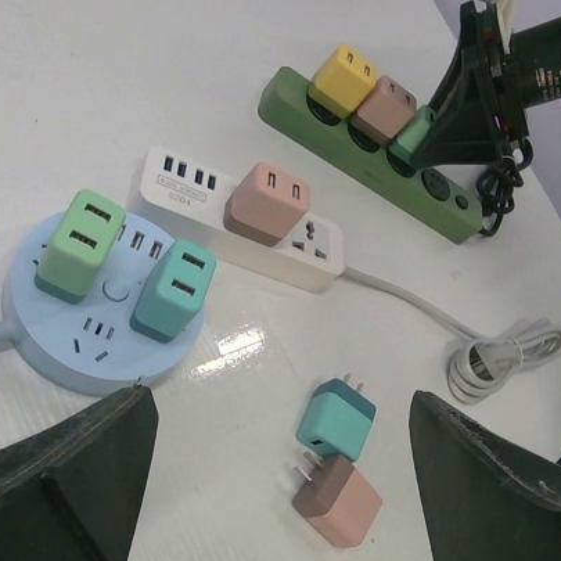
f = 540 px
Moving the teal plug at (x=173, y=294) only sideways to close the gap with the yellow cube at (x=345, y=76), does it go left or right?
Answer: Right.
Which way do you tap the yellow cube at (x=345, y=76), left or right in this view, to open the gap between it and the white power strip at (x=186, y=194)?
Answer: Right.
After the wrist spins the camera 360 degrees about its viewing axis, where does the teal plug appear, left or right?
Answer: Left.
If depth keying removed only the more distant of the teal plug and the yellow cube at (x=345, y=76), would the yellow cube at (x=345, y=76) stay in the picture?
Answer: No.
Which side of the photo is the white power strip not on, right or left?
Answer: Right.
